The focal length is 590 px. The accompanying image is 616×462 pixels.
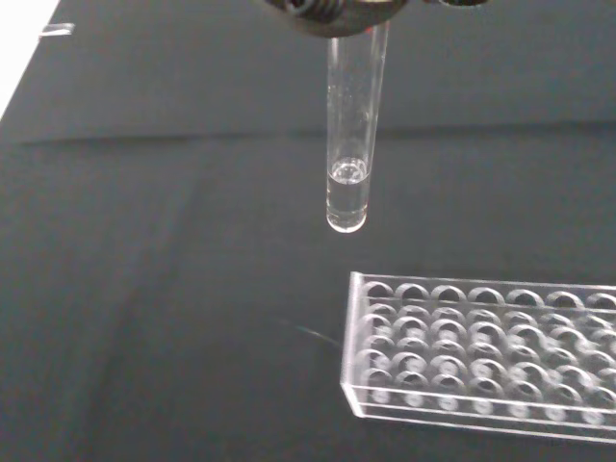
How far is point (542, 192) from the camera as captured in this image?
502 mm

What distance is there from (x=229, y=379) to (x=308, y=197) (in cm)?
17.9

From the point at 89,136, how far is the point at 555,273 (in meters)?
0.48

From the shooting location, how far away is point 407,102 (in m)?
0.58

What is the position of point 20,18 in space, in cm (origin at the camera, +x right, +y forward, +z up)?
(-38.3, 78.2, 28.2)

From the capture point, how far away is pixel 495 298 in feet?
1.49

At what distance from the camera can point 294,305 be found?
19.24 inches

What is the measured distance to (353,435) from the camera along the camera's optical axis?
42.5 cm

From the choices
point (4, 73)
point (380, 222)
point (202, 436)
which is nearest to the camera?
point (202, 436)

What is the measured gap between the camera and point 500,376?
1.394 feet

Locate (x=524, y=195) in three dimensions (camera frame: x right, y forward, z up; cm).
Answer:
(18.1, 50.2, 3.1)

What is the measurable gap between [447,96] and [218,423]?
366 millimetres

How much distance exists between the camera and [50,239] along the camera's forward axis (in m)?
0.57

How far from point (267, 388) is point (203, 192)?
209 mm

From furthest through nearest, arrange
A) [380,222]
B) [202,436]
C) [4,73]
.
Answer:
[4,73]
[380,222]
[202,436]

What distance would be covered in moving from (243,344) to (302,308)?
0.185 feet

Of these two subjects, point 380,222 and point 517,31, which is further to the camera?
point 517,31

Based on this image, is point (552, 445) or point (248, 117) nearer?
point (552, 445)

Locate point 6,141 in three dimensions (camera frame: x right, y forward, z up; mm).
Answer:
(-339, 661, 101)

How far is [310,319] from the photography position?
48.0cm

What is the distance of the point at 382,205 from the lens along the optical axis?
524 millimetres

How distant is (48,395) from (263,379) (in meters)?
0.18

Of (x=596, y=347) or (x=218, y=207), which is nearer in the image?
(x=596, y=347)
